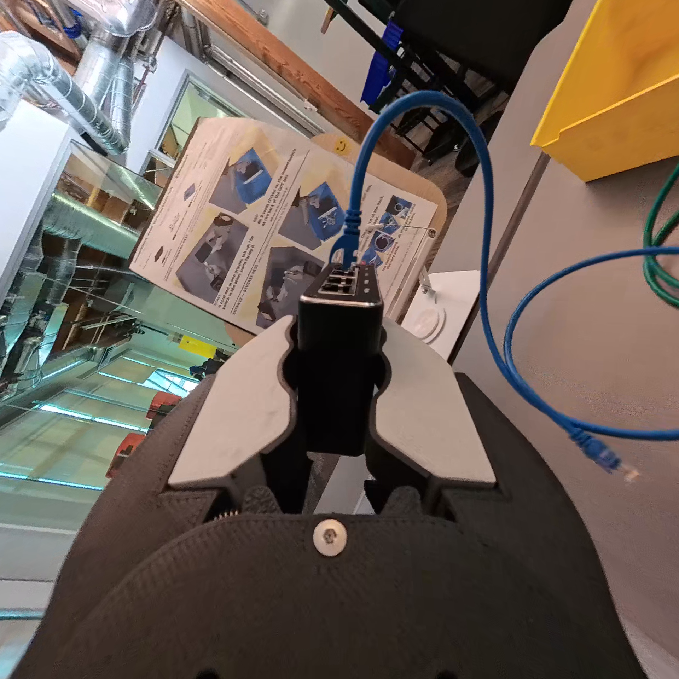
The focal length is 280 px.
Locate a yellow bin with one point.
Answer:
[617, 95]

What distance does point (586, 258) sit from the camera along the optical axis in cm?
34.8

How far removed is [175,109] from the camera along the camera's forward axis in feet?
10.634

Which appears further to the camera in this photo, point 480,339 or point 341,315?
point 480,339

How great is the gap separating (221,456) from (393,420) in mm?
44

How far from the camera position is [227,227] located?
0.415 meters

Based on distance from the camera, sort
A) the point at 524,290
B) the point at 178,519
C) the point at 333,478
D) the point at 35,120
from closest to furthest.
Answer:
the point at 178,519 < the point at 524,290 < the point at 333,478 < the point at 35,120

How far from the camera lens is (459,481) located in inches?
2.46

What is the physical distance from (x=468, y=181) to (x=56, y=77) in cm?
282.9

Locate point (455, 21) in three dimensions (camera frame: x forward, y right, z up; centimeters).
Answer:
(72.8, 29.6, 81.4)

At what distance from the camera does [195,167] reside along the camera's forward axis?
1.497ft

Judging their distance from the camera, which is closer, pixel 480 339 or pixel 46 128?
pixel 480 339

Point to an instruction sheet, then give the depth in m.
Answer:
[286,227], 0.411 m

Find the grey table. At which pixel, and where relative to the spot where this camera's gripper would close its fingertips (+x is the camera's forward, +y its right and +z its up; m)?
(588, 367), offset (0.158, 0.264, -0.038)

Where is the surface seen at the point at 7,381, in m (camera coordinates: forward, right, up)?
(3.111, -3.620, -0.458)

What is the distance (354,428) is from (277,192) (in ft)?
1.315

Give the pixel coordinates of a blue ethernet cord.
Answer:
(488, 207)

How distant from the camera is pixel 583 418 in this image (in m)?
0.287

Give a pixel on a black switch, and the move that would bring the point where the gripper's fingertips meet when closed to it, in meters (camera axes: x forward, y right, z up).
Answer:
(338, 360), offset (-0.047, 0.000, -0.016)

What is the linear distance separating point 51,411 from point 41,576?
290.4 cm

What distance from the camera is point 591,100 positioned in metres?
0.373

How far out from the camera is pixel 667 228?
286mm
